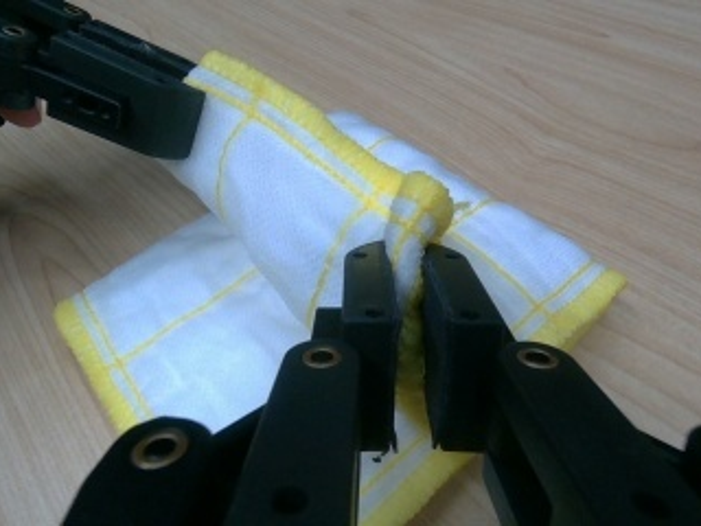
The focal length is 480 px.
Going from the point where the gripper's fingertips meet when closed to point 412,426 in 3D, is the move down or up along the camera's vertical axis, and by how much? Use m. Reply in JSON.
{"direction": "down", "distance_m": 0.029}

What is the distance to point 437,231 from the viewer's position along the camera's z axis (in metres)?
0.102

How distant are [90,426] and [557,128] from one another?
0.217 metres

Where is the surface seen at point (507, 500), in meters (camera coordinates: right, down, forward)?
(0.022, 0.033, 0.066)

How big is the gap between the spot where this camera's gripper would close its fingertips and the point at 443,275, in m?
0.027

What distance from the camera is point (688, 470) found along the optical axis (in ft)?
0.179

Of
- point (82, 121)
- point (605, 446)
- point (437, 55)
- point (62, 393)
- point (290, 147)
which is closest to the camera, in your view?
point (605, 446)

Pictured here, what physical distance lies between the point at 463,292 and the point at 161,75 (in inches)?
4.32

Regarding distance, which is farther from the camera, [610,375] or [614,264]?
[614,264]

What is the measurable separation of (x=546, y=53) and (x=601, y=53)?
0.027 meters

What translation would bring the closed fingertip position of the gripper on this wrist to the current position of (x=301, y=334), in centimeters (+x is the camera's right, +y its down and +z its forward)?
(-2.6, 1.7, 4.7)

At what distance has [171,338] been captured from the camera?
161 mm

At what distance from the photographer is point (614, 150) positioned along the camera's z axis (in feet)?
0.655

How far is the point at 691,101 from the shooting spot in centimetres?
21.4

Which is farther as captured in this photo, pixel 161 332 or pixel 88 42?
pixel 161 332

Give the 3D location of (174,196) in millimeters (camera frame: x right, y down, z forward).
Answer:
(-79, -30, 213)

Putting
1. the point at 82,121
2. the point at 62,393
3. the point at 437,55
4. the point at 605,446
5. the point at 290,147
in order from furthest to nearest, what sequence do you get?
the point at 437,55, the point at 62,393, the point at 82,121, the point at 290,147, the point at 605,446

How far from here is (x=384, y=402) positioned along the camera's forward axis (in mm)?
75

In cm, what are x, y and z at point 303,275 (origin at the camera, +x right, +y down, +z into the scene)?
(-1.0, 0.3, 10.2)

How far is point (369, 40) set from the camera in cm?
27.8

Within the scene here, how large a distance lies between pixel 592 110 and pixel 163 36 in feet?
0.867

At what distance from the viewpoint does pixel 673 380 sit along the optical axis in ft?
0.455

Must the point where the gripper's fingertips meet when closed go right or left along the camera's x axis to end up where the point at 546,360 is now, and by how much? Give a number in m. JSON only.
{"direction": "right", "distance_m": 0.019}

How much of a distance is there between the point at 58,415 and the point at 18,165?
0.151 m

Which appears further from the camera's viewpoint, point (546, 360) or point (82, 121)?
point (82, 121)

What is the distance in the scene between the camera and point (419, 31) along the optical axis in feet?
0.909

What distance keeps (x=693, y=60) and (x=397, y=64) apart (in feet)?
0.481
